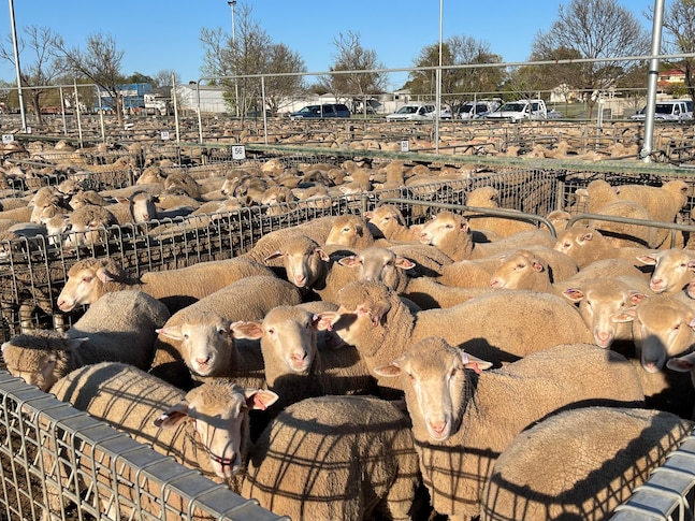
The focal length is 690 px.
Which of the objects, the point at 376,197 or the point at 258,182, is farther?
the point at 258,182

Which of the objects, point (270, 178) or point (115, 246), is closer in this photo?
point (115, 246)

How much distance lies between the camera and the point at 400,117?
30.1 metres

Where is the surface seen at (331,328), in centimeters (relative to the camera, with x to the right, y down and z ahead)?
(-10, 44, 442)

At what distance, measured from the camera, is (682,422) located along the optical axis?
118 inches

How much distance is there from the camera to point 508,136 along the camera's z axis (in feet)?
68.5

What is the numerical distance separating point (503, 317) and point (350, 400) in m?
1.50

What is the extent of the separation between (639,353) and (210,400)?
2.73 m

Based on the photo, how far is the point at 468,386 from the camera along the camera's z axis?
138 inches

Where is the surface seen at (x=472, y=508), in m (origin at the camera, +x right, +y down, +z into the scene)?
(0.64, 1.28, 3.50)

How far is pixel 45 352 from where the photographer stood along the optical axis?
4413mm

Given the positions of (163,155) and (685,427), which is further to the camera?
(163,155)

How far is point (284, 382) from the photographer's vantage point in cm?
431

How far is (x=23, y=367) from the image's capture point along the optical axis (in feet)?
14.1

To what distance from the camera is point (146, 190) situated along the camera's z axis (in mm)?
11547

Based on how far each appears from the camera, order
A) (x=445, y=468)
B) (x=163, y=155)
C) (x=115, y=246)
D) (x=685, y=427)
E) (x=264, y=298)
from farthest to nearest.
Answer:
(x=163, y=155) → (x=115, y=246) → (x=264, y=298) → (x=445, y=468) → (x=685, y=427)

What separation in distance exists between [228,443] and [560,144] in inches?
650

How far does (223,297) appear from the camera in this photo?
5.48m

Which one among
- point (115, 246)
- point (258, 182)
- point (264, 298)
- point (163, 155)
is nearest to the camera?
point (264, 298)

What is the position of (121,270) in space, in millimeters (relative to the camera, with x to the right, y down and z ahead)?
(-2035, 87, 6323)

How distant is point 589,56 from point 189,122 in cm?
2180

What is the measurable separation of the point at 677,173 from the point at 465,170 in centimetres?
516

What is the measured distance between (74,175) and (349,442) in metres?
11.4
